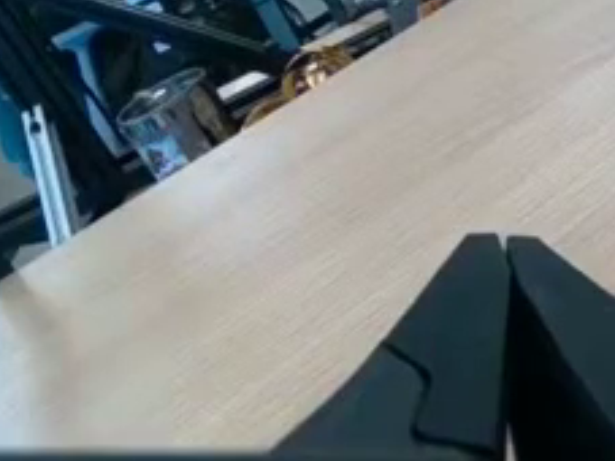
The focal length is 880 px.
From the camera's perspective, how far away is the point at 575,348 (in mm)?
75

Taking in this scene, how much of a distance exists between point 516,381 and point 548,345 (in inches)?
0.42

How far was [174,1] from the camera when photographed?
6.942ft

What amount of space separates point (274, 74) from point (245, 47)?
35mm

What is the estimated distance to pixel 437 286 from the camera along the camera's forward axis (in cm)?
8.8

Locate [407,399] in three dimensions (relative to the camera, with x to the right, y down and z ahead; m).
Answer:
(0.008, 0.012, 0.067)

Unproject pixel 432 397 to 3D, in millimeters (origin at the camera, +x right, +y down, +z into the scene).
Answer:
(10, 12, 67)

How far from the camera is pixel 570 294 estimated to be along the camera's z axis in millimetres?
85

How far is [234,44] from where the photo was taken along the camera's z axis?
0.760m

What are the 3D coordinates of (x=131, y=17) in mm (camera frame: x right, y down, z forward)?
(-146, -180, 751)

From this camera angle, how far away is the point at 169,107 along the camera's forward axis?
0.654m

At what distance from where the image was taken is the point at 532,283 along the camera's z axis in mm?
88

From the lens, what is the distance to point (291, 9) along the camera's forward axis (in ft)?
6.660

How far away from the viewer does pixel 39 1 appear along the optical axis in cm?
75.5
